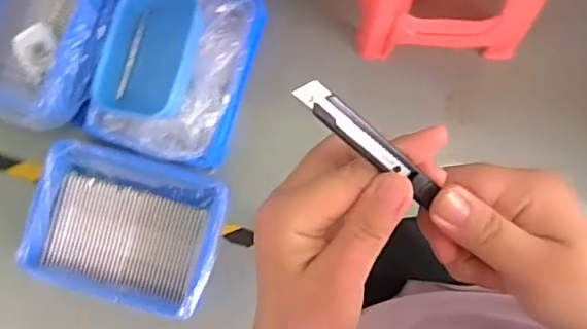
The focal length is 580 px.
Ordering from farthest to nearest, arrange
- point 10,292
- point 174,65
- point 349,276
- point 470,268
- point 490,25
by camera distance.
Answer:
point 10,292, point 174,65, point 490,25, point 470,268, point 349,276

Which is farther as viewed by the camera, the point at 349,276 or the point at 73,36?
the point at 73,36

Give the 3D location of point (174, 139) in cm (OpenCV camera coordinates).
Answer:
(-25.6, -5.4, 124.5)

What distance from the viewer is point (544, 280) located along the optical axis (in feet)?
0.790

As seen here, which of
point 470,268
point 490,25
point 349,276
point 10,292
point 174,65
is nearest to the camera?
point 349,276

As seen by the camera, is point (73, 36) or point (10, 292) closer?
point (73, 36)

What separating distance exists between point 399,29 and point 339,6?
0.640 feet

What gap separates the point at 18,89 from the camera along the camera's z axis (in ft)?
4.007

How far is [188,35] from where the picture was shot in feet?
3.986

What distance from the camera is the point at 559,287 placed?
24.1 centimetres

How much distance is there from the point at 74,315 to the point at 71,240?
539 millimetres

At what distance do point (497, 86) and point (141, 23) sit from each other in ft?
2.570

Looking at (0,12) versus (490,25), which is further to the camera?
(0,12)

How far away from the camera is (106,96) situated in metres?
1.239

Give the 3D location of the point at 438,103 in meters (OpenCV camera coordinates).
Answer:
(0.320, -0.136, 1.280)

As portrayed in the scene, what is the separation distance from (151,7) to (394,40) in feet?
1.707

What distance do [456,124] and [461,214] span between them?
1.076 meters

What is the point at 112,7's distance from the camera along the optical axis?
48.55 inches

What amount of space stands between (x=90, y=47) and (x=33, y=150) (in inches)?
12.34

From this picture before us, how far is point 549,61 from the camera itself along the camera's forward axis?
48.54 inches

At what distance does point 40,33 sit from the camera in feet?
4.061

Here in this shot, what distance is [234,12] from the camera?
1.246 meters

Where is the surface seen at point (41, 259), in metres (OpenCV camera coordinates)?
(-0.547, 0.207, 1.259)
